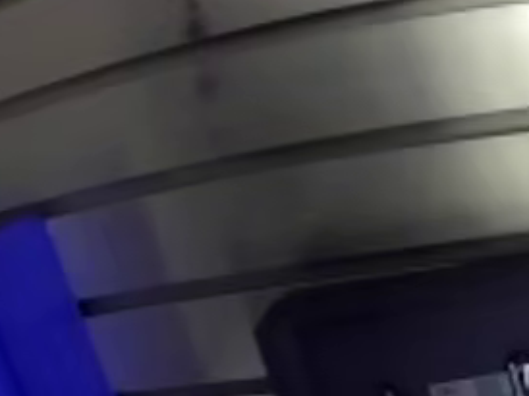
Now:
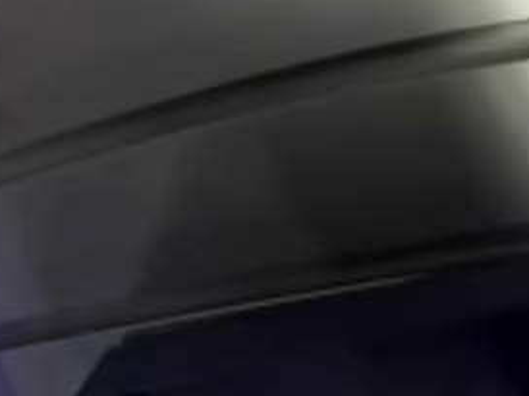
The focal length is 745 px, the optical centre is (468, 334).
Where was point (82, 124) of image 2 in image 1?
[276, 146]
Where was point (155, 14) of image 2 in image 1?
[338, 80]
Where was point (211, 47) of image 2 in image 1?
[374, 105]
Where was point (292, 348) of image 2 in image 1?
[416, 295]
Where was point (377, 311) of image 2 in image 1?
[470, 275]
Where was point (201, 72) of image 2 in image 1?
[366, 120]
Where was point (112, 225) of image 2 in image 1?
[291, 214]
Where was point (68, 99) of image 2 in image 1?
[270, 128]
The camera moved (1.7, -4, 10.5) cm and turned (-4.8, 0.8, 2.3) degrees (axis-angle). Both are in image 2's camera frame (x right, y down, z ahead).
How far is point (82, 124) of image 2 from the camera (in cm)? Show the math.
Same point in image 1: (276, 146)
Lens distortion: too large to triangulate
Depth by eye ≈ 16.9 cm
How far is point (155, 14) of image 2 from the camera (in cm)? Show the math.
Same point in image 1: (338, 80)
Lens distortion: too large to triangulate
Depth by eye ≈ 15.3 cm
